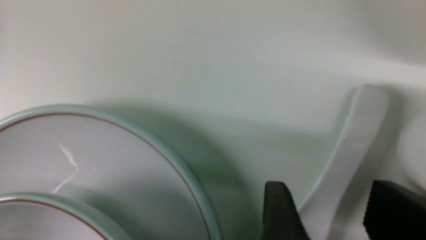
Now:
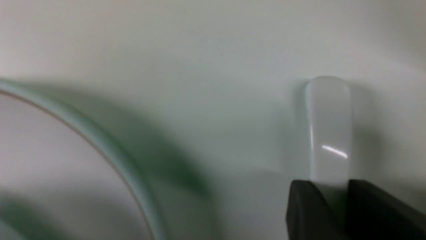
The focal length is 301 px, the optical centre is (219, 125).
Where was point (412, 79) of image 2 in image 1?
[390, 57]
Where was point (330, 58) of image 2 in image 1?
[320, 52]
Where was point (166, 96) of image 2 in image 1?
[198, 102]
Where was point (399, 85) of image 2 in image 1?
[381, 64]
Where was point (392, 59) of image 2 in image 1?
[371, 44]
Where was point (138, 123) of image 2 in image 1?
[181, 126]
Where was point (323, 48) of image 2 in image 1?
[314, 45]
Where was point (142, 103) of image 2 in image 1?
[181, 111]
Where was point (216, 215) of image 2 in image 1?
[249, 188]
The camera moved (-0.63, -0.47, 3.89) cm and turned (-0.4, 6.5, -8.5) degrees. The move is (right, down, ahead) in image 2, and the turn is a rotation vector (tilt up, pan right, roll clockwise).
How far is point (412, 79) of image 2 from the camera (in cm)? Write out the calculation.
Match in image 1: (390, 57)
Lens distortion: small
Corrected for the turn = (390, 57) rotated by (0.4, -6.5, 8.5) degrees = (355, 81)
Disparity in x = 355 - 412 = -57 px
Pixels from centre = 355 - 219 = 136 px
Depth = (focal length * move right - pixels from centre * move ahead) / disparity = (301 * (-0.63) - 136 * 3.89) / (-57) = (-189.63 - 529.04) / (-57) = -718.67 / (-57) = 12.6 cm
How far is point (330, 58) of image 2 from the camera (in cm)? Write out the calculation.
Match in image 1: (320, 52)
Lens distortion: small
Corrected for the turn = (320, 52) rotated by (0.4, -6.5, 8.5) degrees = (293, 65)
Disparity in x = 293 - 330 = -37 px
Pixels from centre = 293 - 219 = 74 px
Depth = (focal length * move right - pixels from centre * move ahead) / disparity = (301 * (-0.63) - 74 * 3.89) / (-37) = (-189.63 - 287.86) / (-37) = -477.49 / (-37) = 12.9 cm
